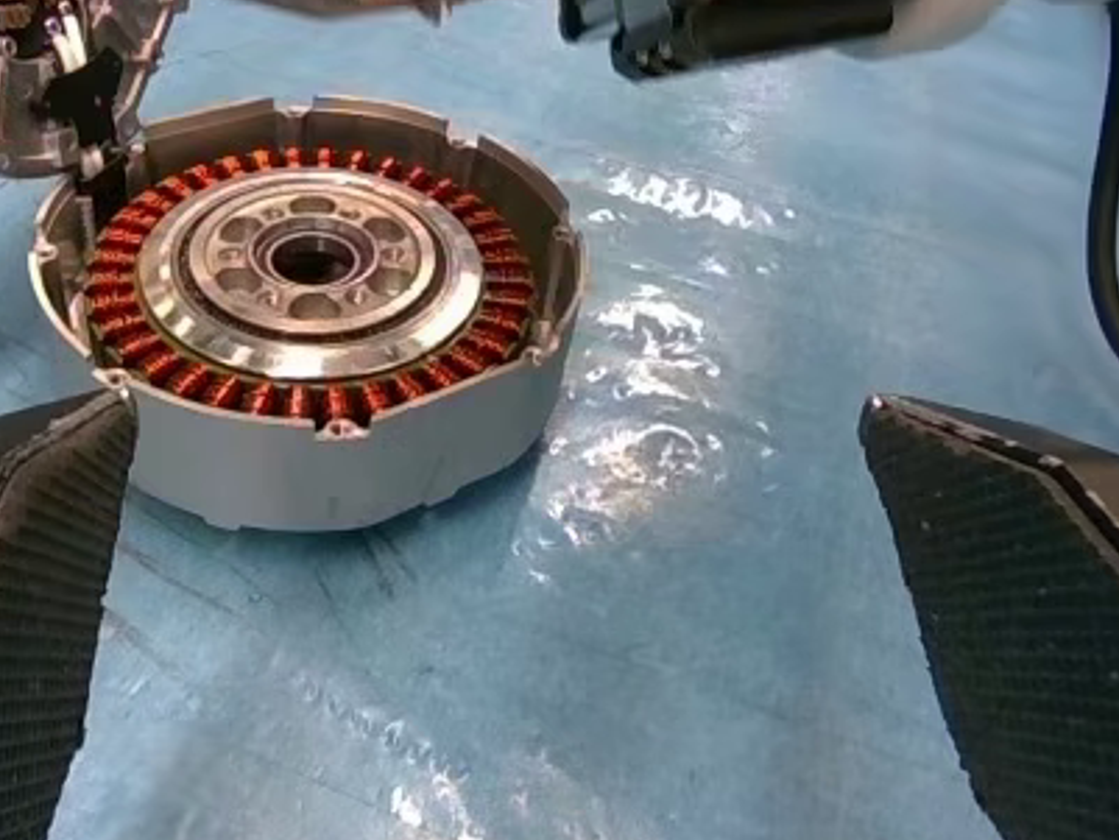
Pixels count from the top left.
Measured across, the round copper-wound motor housing located at [330, 291] comes to 8.5cm.
The estimated depth of the round copper-wound motor housing located at [330, 291] from the camera is 18.4cm.
